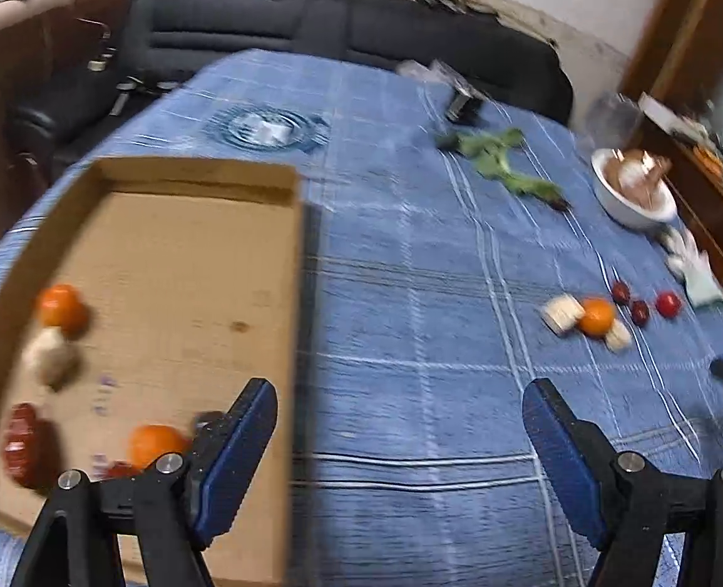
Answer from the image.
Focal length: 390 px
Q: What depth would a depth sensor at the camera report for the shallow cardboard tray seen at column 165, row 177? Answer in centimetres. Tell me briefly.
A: It's about 30.2 centimeters away.
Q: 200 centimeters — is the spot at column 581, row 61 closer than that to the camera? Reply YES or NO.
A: YES
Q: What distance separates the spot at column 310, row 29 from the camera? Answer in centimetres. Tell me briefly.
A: I'd estimate 111.4 centimeters.
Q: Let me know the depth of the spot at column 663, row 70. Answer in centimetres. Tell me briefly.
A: It's 85.1 centimeters away.
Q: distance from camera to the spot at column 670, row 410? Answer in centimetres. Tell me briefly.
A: Roughly 24.9 centimeters from the viewpoint.
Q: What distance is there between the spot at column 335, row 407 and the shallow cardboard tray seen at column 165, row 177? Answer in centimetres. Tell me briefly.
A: Approximately 24.7 centimeters.
